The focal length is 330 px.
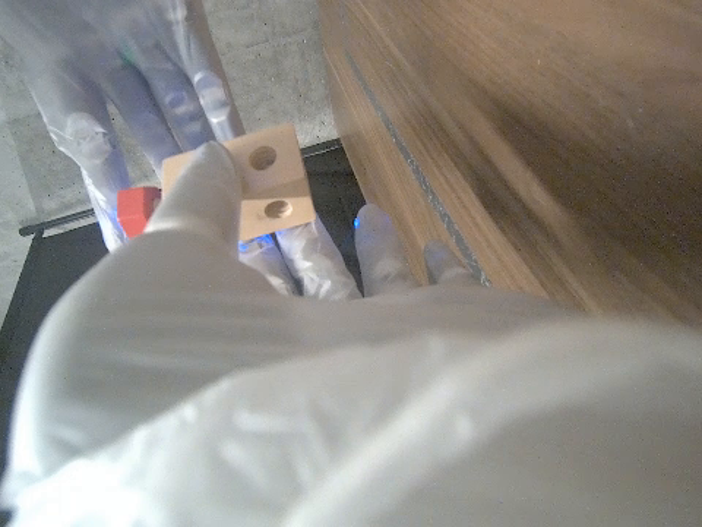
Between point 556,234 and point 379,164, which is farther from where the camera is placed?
point 379,164

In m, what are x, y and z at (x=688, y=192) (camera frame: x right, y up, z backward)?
(0.110, 0.021, -0.114)

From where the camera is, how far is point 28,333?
62.6 centimetres

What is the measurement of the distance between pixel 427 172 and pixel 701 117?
0.739 ft

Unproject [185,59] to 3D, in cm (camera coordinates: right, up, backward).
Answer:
(-9.0, 10.1, -17.4)

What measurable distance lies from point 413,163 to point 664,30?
0.25m

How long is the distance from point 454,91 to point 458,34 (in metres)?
0.03

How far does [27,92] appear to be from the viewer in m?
0.62

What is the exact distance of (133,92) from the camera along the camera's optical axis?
176 millimetres

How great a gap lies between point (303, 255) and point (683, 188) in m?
0.13

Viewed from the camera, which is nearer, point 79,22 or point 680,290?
point 680,290

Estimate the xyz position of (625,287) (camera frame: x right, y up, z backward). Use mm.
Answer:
(116, -10, -146)

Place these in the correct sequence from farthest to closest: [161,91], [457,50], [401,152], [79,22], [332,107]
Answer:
1. [332,107]
2. [401,152]
3. [457,50]
4. [161,91]
5. [79,22]

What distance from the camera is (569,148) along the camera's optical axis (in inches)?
6.11

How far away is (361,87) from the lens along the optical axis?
1.581 ft

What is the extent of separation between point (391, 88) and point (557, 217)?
25.2 centimetres

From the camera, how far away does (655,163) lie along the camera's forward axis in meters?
0.12

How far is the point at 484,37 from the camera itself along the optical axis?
19.3cm

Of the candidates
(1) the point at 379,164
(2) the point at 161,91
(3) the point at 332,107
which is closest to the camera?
(2) the point at 161,91

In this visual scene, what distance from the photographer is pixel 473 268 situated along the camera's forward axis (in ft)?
0.93

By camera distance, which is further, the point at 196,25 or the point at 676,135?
the point at 196,25

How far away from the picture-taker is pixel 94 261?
0.72 metres

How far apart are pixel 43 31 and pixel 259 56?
0.64 metres
